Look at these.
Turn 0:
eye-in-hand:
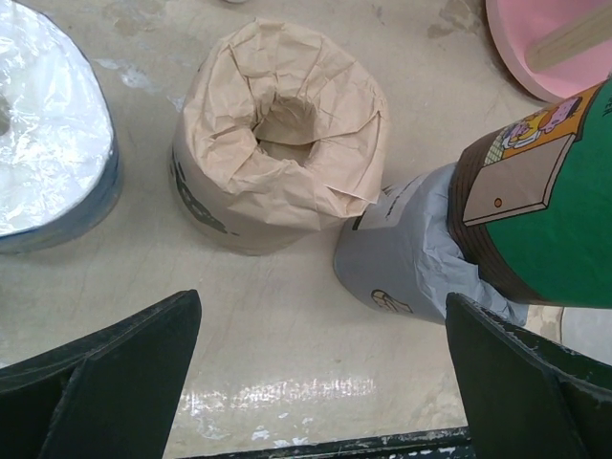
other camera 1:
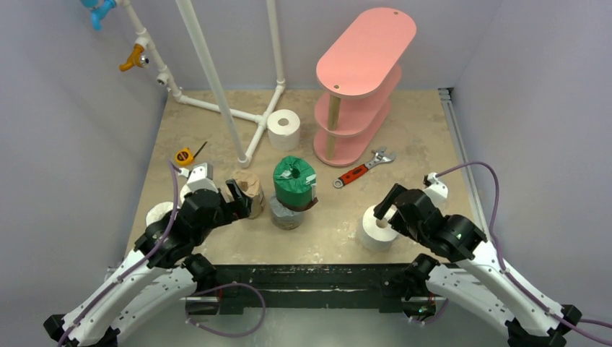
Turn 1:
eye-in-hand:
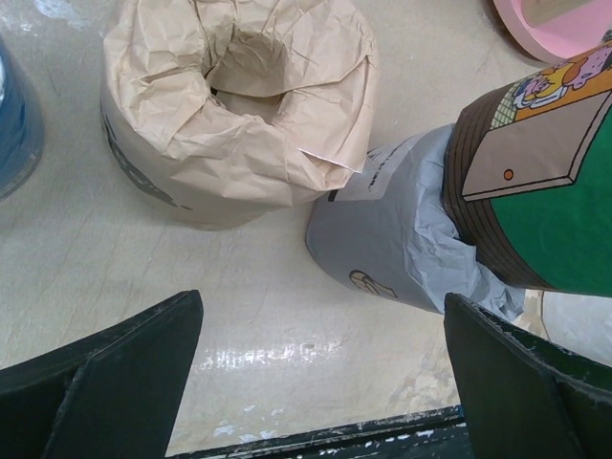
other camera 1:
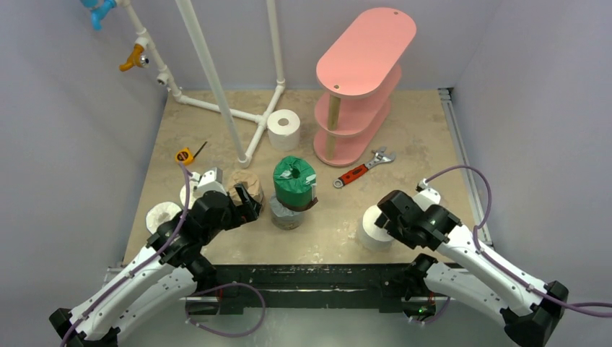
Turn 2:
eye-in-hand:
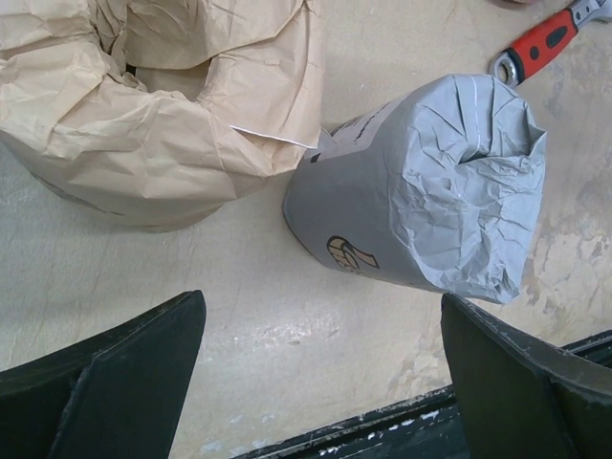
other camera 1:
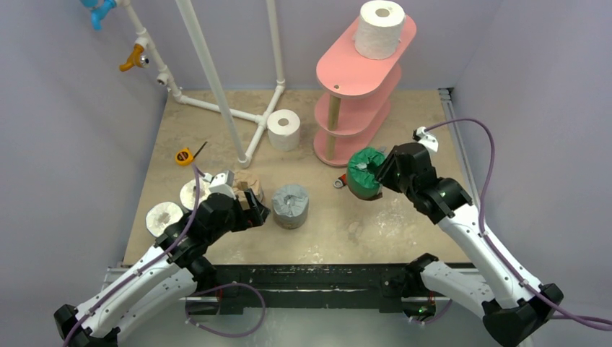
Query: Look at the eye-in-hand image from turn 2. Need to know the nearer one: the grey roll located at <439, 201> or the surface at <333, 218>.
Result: grey roll located at <439, 201>
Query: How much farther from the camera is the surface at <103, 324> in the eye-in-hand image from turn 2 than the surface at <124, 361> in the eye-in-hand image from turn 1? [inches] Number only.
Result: 5.2
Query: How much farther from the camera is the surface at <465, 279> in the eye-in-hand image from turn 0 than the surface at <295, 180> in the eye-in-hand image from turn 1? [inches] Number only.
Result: 2.7
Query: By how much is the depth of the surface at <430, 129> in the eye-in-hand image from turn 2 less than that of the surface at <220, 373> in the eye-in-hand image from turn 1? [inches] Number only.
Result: 3.9
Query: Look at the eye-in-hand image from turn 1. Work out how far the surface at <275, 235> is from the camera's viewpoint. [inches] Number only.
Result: 11.4
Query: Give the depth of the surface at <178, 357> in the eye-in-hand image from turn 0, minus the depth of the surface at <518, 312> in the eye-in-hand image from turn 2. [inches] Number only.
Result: -9.7
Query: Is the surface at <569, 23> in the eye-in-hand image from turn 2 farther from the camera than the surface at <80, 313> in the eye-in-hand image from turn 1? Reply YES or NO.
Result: YES
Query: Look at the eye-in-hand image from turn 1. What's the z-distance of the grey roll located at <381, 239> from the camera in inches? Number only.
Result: 8.6
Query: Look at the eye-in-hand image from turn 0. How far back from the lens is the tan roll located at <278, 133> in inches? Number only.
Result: 9.4
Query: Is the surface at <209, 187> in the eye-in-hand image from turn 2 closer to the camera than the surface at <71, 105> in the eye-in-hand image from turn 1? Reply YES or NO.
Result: YES
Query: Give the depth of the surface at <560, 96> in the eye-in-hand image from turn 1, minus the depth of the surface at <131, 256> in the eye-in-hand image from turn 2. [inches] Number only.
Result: -3.2
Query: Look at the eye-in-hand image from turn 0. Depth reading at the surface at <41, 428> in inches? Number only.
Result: 2.8
